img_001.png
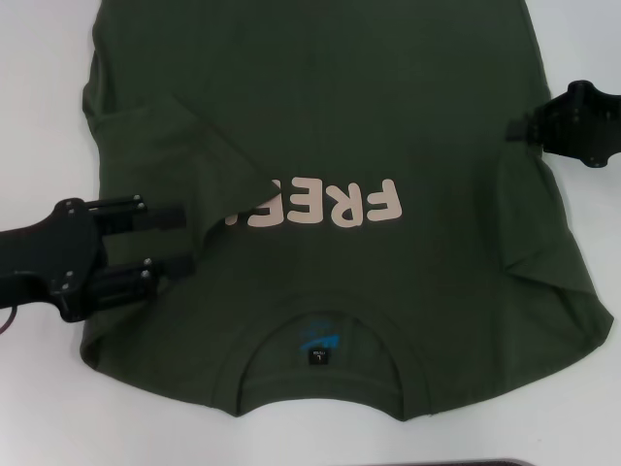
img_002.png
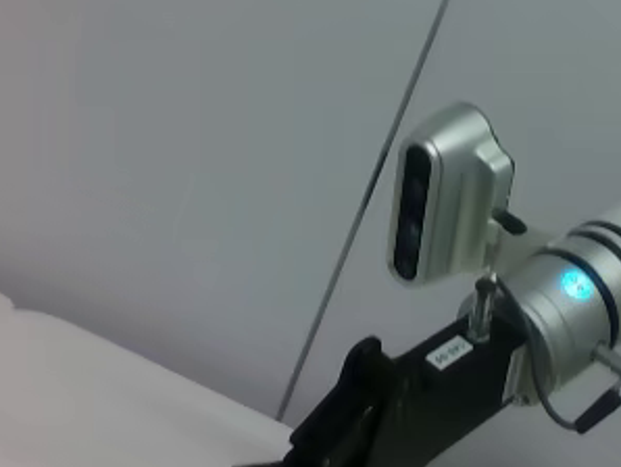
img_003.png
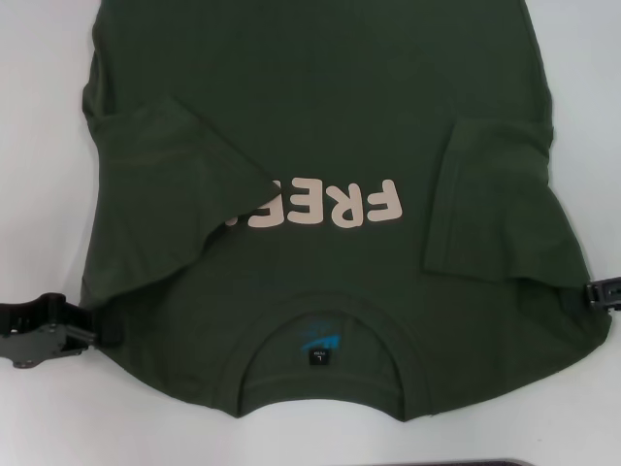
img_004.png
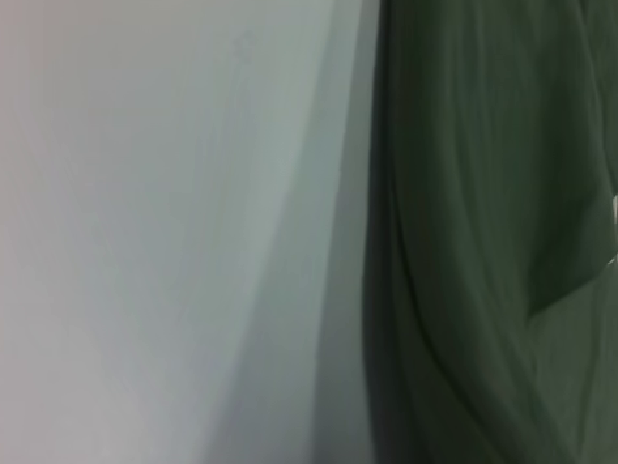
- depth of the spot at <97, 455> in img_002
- approx. 0.715 metres
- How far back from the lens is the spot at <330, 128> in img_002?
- approx. 0.881 metres
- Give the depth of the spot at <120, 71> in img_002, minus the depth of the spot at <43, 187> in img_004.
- 0.807 metres
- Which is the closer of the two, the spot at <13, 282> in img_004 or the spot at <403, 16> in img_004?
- the spot at <13, 282> in img_004
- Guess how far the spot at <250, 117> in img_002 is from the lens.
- approx. 0.896 metres
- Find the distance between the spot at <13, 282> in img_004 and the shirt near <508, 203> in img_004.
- approx. 0.152 metres
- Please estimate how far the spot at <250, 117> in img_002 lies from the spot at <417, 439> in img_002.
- approx. 0.375 metres
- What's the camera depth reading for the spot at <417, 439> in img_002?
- approx. 0.576 metres
